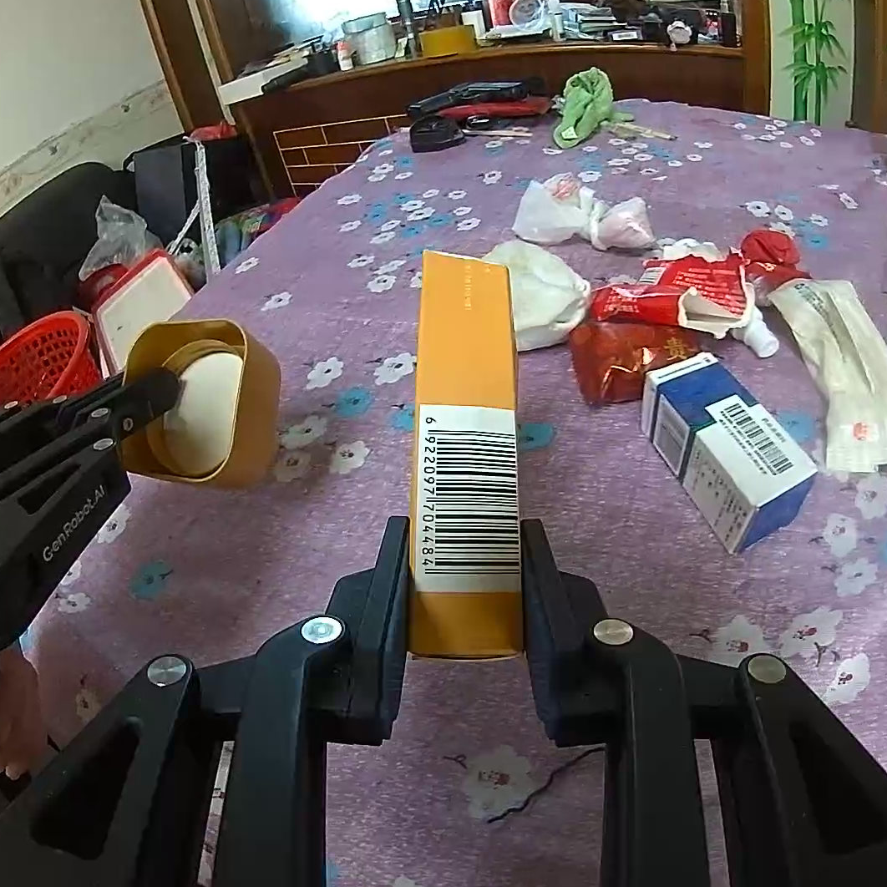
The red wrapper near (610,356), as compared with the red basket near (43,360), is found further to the right in the image.
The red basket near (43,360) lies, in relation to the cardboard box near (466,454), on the left side of it in the image.
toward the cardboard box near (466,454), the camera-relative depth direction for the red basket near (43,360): closer
